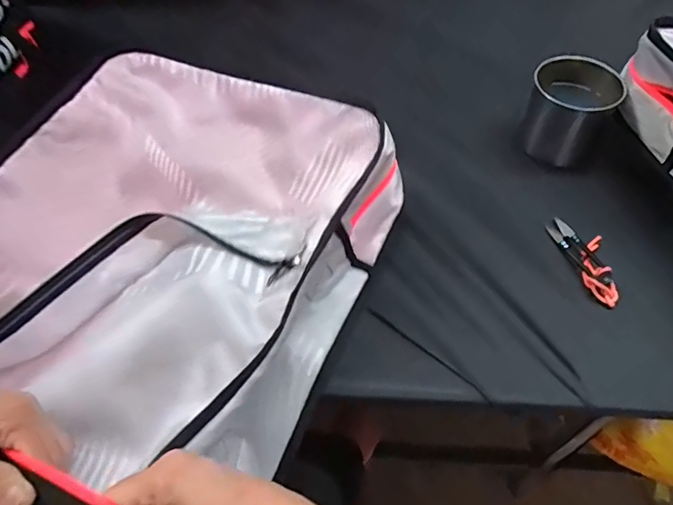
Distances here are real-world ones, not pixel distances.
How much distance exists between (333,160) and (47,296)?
27.5 cm

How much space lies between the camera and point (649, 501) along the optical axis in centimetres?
92.7

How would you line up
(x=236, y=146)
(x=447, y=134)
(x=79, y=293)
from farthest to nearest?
(x=447, y=134) > (x=236, y=146) > (x=79, y=293)

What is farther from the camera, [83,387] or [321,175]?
[321,175]

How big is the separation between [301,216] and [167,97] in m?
0.21

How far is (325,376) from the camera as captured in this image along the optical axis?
17.23 inches

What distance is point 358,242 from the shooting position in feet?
1.56

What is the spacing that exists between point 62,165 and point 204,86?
0.16 meters

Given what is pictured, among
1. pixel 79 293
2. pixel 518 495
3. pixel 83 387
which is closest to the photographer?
pixel 83 387

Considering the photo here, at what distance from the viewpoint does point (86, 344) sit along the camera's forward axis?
1.399 ft

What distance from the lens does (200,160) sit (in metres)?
0.51

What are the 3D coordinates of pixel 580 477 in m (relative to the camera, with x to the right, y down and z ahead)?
(0.528, 0.485, 0.986)

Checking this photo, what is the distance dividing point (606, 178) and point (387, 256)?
31.8cm

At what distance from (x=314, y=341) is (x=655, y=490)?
887 millimetres

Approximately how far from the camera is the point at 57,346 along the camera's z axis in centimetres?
43.6

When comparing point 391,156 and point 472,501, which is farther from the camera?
point 472,501

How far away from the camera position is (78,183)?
0.49 meters

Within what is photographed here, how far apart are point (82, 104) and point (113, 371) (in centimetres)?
29.3

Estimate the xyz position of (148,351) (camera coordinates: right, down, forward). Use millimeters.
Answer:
(-154, 82, 414)

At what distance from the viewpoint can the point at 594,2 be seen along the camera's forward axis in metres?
0.72

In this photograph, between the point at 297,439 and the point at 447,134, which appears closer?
the point at 297,439

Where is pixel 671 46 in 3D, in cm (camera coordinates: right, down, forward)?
(33.6, -20.7, 45.0)

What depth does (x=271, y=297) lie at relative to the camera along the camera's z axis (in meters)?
0.40
